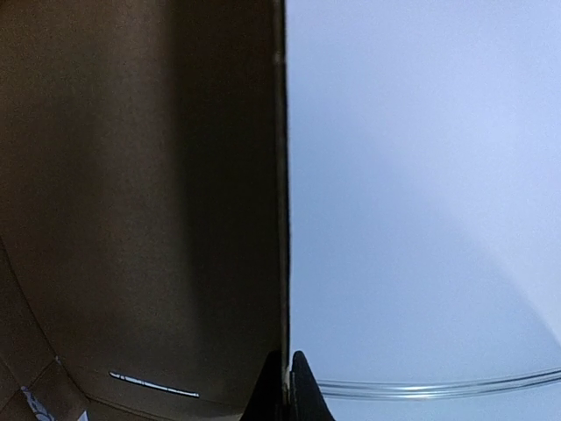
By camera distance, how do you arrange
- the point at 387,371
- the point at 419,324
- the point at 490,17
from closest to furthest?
the point at 490,17 → the point at 419,324 → the point at 387,371

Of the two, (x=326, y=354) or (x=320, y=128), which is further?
(x=326, y=354)

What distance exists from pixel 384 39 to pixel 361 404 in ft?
2.46

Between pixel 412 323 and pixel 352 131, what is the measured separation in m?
0.39

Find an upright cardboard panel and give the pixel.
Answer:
(141,219)

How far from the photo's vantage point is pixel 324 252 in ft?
1.76

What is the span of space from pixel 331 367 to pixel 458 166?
1.603 feet

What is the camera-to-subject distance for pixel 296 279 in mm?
559

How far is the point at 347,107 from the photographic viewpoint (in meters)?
0.47

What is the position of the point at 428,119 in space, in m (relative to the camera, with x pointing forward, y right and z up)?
(0.450, 0.247, 0.151)

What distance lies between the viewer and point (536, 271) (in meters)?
0.46

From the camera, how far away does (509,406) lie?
1.537 feet

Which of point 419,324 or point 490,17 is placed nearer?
point 490,17

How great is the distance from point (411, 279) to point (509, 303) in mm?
255

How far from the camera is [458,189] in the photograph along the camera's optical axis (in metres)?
0.47

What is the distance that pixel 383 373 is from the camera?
0.58 m

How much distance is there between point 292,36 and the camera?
457 millimetres

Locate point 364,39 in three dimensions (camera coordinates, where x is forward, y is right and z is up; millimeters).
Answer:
(438, 139, 287)
